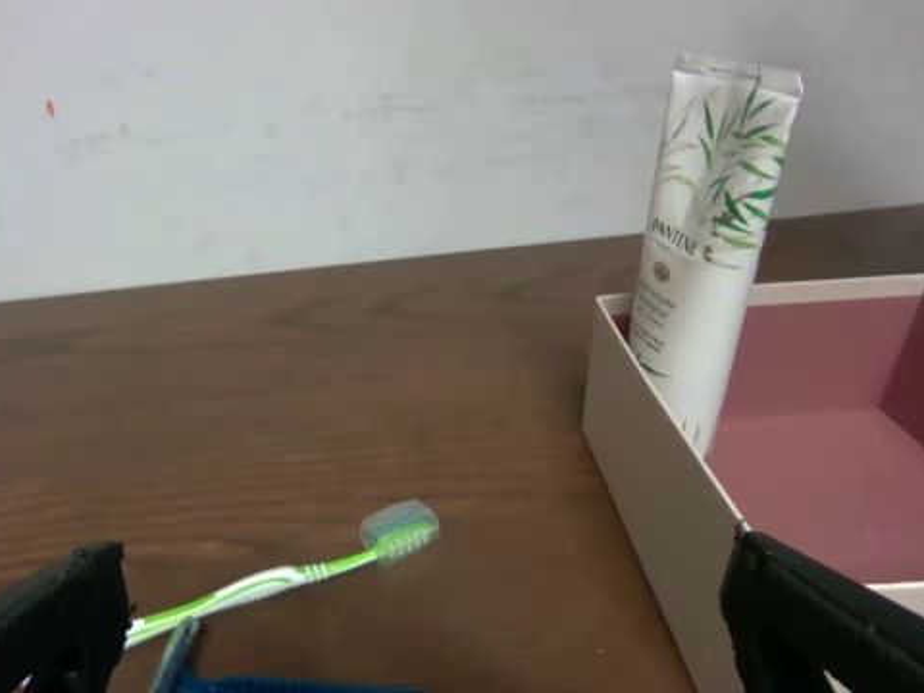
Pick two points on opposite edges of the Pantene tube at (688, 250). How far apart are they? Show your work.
Actual span ≈ 4.9 cm
Endpoints: (643, 242), (756, 264)
Span in pixels = √((756 - 643)² + (264 - 242)²) = 115 px
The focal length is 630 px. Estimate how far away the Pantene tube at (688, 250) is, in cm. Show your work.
Distance from the camera = focal length × actual span / span in pixels = 630 × 4.9 / 115 = 26.8 cm
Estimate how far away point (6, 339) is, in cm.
52.7
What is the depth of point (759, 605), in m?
0.074
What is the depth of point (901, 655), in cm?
5.7
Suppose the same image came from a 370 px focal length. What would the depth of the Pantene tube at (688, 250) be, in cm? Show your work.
Distance from the camera = focal length × actual span / span in pixels = 370 × 4.9 / 115 = 15.8 cm
